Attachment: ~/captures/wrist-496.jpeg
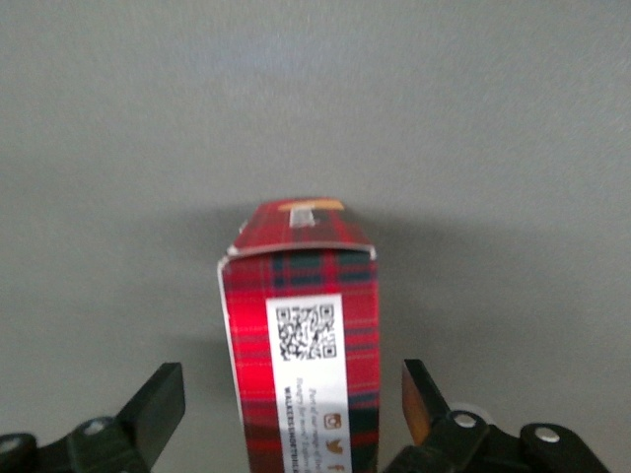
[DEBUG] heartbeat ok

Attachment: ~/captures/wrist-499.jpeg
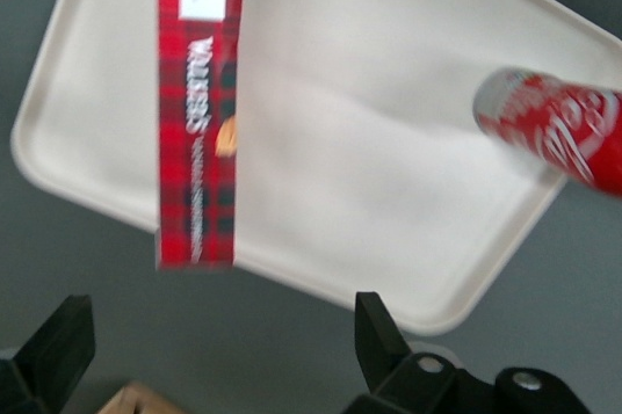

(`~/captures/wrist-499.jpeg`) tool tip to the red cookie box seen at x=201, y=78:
10.1 cm
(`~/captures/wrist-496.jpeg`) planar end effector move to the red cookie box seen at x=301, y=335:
Right 0.7 cm, then up 3.3 cm
